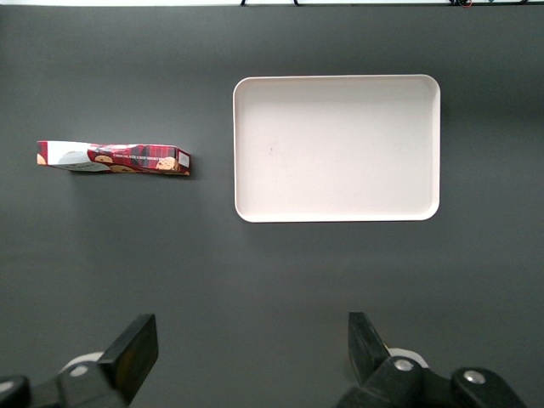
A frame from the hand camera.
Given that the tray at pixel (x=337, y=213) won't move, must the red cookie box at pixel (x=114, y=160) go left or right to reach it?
right
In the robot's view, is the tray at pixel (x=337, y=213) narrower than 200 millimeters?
no
